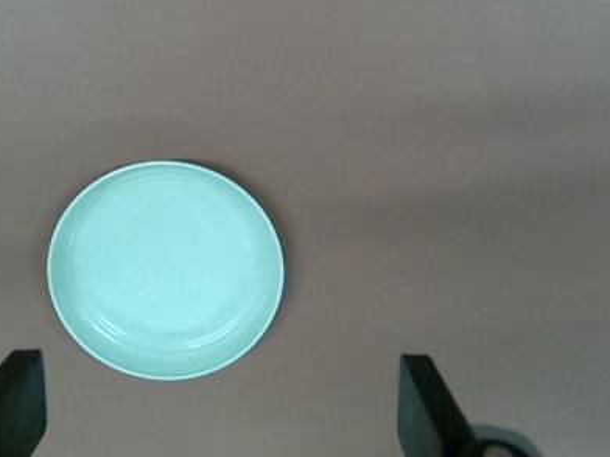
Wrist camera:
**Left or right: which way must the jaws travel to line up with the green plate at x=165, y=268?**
left

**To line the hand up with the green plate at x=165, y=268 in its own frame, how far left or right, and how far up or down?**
left: 2.9 inches, down: 3.4 inches

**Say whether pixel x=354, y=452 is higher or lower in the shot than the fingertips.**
lower

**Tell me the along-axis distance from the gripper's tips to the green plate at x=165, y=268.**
14.2 inches

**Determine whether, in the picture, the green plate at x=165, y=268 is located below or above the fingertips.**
above

